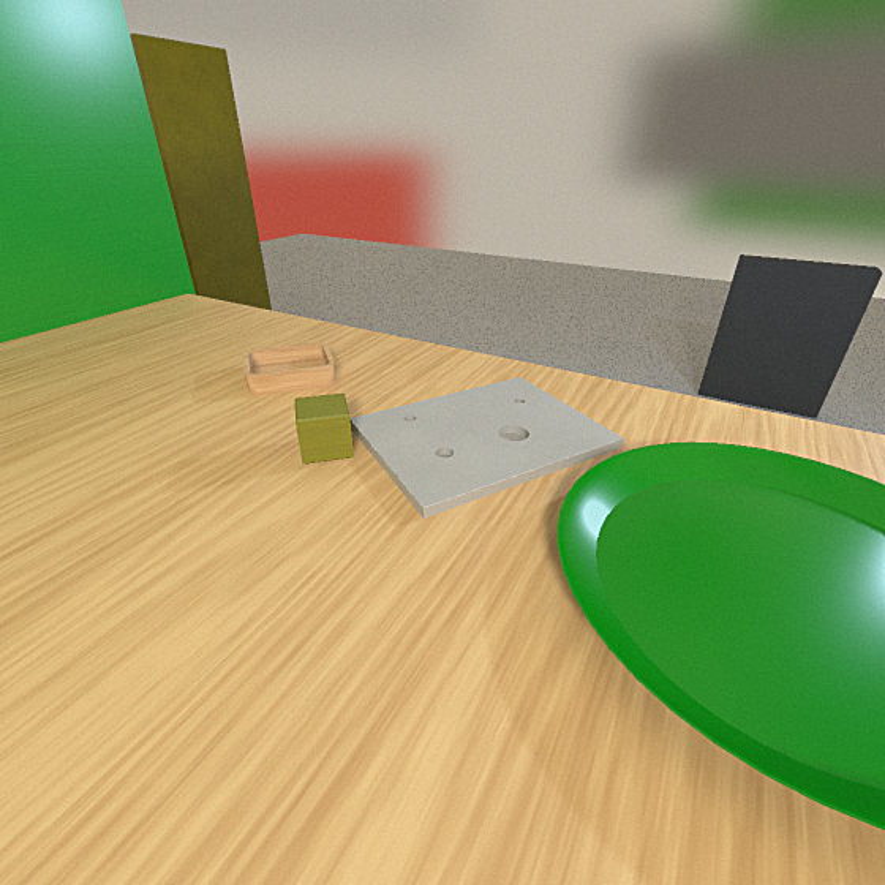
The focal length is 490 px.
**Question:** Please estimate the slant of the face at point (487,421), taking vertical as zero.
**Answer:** Approximately 90 degrees.

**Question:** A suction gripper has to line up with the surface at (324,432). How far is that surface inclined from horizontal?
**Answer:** Approximately 90 degrees.

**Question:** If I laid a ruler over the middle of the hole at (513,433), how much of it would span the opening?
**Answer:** Approximately 2.4 cm.

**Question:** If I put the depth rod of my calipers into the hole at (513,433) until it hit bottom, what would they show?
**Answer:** Approximately 0.7 cm.

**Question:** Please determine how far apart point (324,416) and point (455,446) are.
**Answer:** Approximately 9.8 cm.

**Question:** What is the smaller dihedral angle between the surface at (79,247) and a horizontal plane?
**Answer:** Approximately 90 degrees.

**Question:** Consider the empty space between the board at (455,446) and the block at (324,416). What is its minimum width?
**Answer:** Approximately 0.4 cm.

